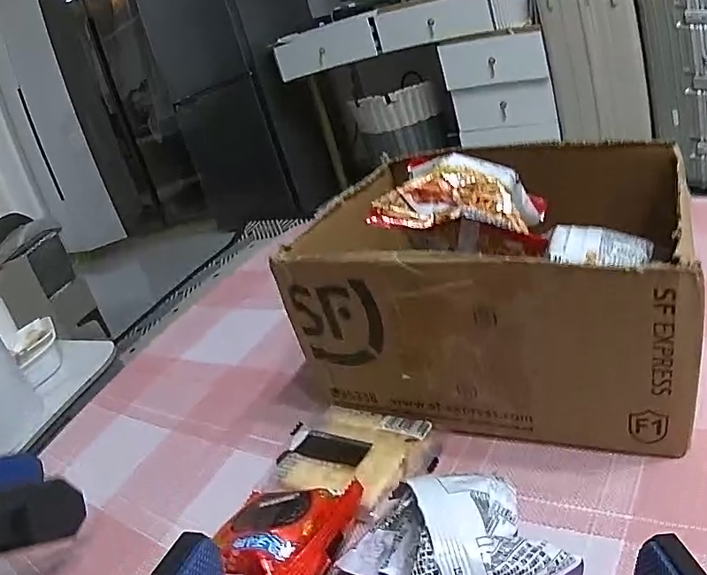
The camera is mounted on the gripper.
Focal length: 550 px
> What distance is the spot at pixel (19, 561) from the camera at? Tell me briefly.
Estimated at 27.9 cm.
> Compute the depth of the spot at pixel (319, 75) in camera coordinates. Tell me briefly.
Approximately 205.7 cm.
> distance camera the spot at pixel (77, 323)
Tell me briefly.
Close to 174.8 cm.
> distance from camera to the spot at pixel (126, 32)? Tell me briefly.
About 226.5 cm from the camera.
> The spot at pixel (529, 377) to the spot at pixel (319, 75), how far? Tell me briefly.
It comes to 205.2 cm.
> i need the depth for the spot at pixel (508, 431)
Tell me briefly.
24.4 cm, roughly.
